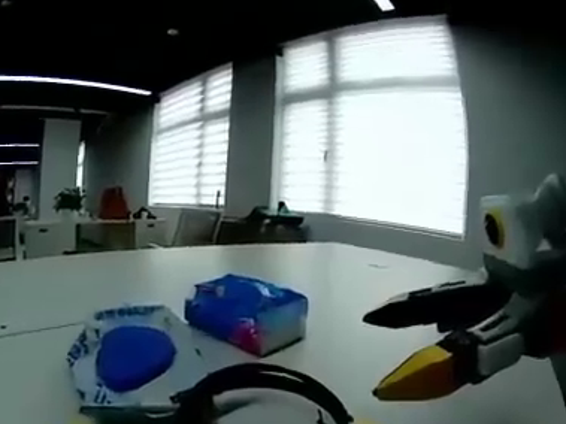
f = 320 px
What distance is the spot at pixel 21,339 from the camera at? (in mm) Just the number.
254
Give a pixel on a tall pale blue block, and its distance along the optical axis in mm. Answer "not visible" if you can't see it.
not visible
